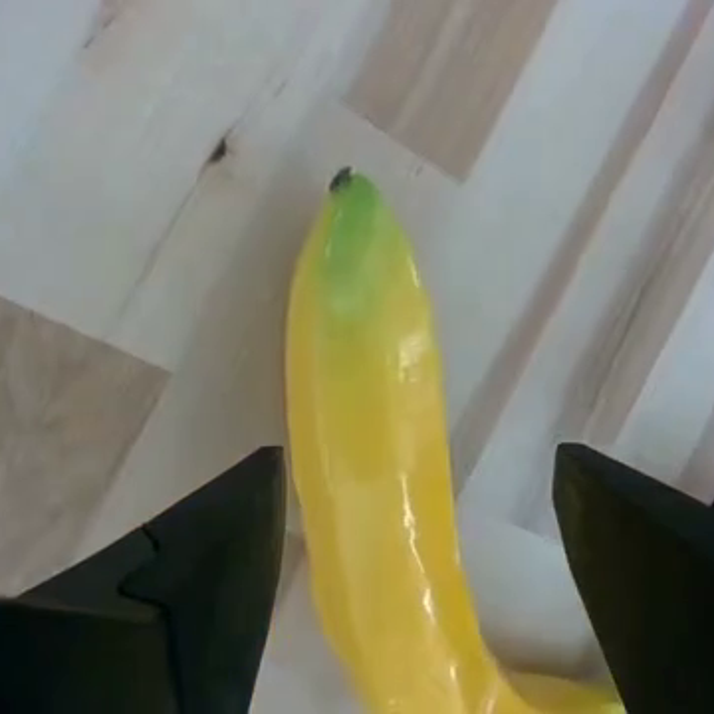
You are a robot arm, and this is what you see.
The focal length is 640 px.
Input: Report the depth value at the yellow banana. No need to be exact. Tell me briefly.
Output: It's 14 cm away.
